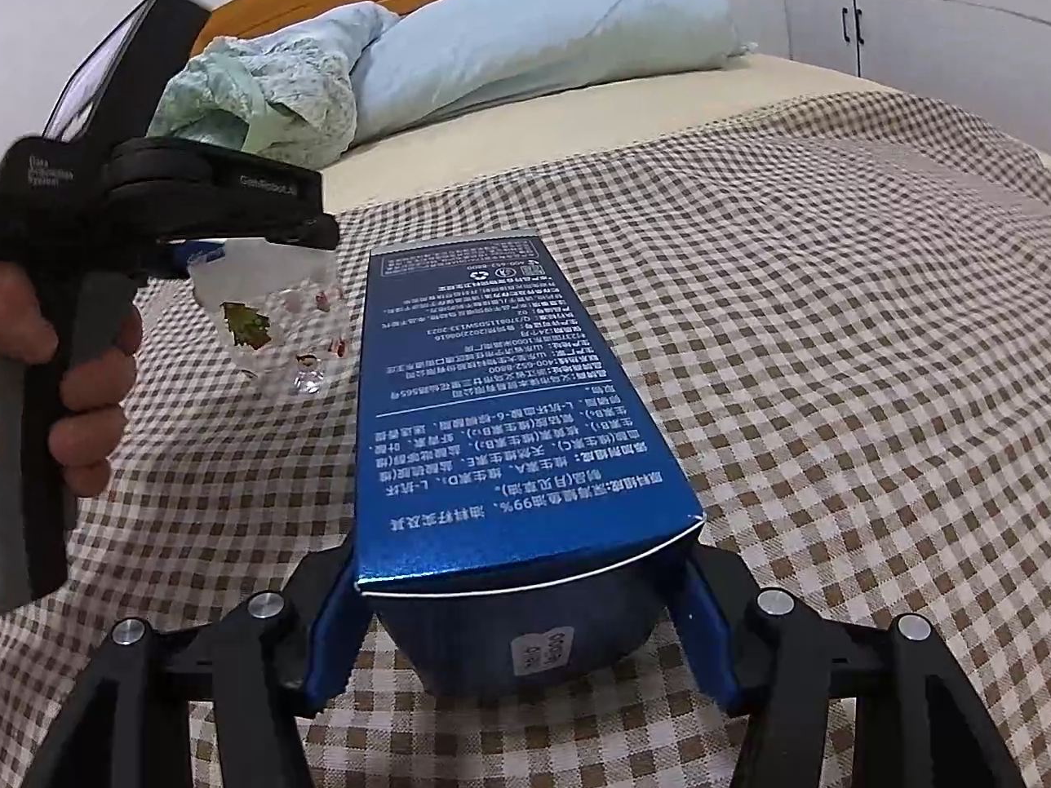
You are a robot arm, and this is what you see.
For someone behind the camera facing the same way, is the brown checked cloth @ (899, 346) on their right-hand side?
Yes
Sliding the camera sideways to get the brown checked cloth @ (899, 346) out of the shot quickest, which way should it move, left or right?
Left
